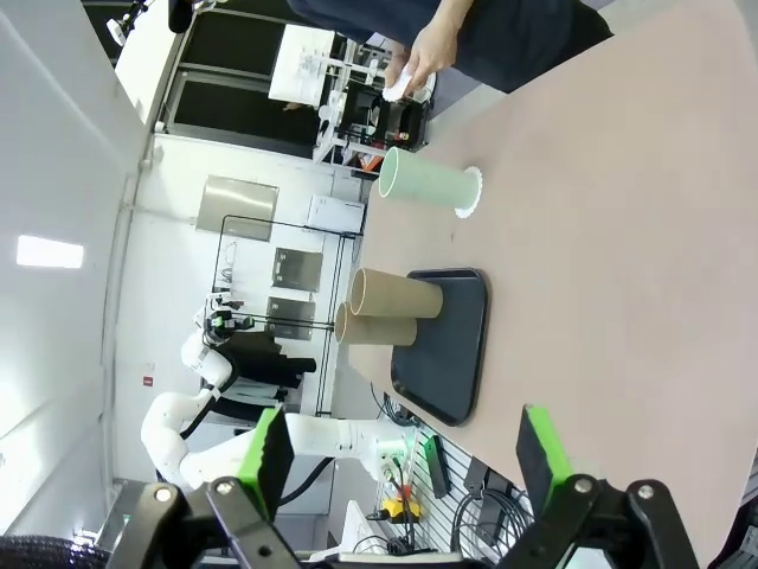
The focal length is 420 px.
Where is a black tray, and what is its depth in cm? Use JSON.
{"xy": [435, 372], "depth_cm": 78.0}
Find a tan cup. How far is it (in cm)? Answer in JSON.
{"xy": [385, 295], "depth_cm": 73.9}
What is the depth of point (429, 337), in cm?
82.5
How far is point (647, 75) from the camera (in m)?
0.373
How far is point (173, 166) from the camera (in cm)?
413.1
